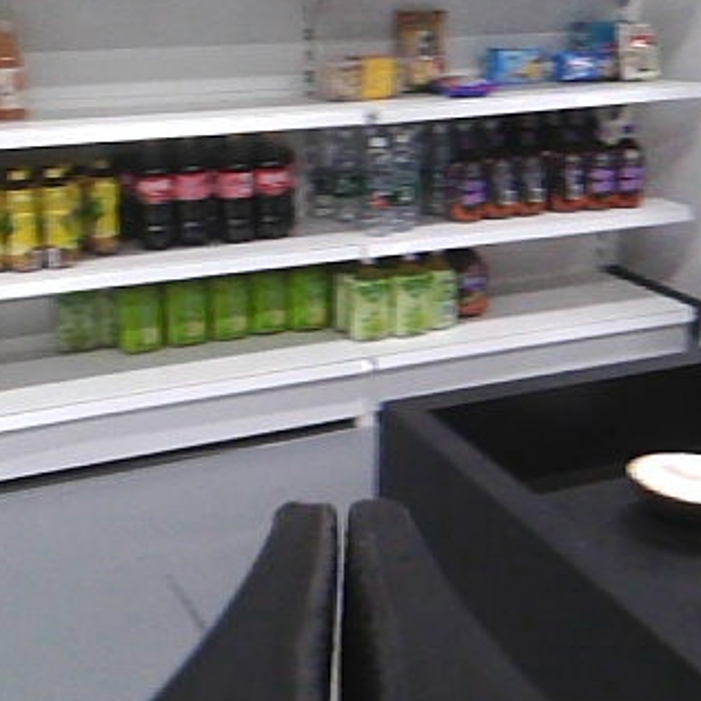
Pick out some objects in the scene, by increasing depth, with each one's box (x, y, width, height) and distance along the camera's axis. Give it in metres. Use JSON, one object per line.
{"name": "dark soda bottle", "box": [133, 142, 42, 109], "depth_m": 2.396}
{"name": "dark soda bottle", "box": [175, 138, 38, 108], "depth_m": 2.425}
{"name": "dark soda bottle", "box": [215, 135, 40, 109], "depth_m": 2.469}
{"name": "dark soda bottle", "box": [253, 138, 42, 102], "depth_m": 2.510}

